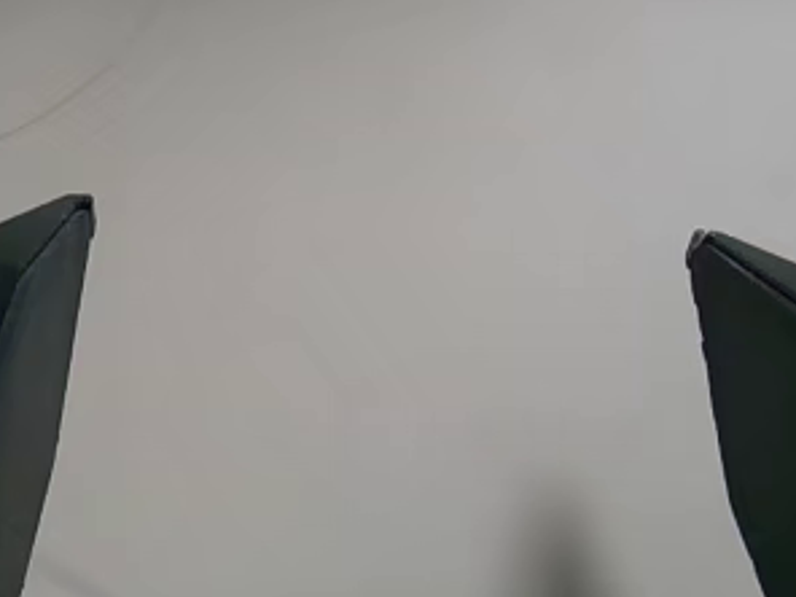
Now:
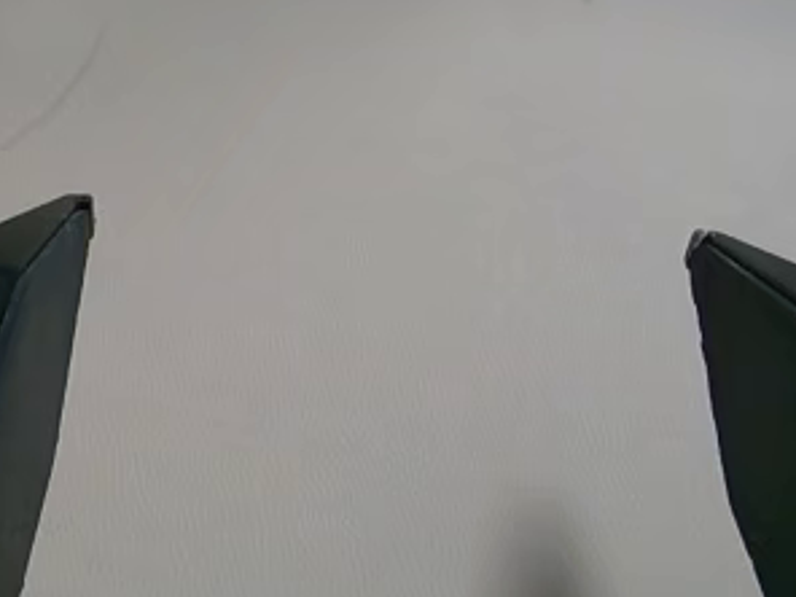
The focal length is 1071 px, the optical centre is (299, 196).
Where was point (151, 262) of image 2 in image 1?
[218, 210]
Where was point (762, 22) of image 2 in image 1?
out of view
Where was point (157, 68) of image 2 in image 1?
[213, 22]
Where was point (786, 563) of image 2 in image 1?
on the gripper
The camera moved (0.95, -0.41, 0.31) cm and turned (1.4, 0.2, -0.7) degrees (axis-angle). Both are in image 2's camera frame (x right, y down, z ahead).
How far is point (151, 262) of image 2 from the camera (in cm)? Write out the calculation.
In image 1: (218, 210)
Lens distortion: small
Without the rotation = (218, 210) rotated by (-1.4, -0.2, 0.7) degrees = (214, 235)
Parallax in x = 214 - 151 = 63 px
Pixels from centre = 214 - 299 = -85 px
Depth = (focal length * move right - pixels from centre * move ahead) / parallax = (1071 * 0.95 - (-85) * 0.31) / 63 = (1017.45 - (-26.35)) / 63 = 1043.8 / 63 = 16.6 cm
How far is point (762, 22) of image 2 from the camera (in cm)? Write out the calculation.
In image 1: out of view, so can't triangulate
Estimated depth ≈ 20.6 cm
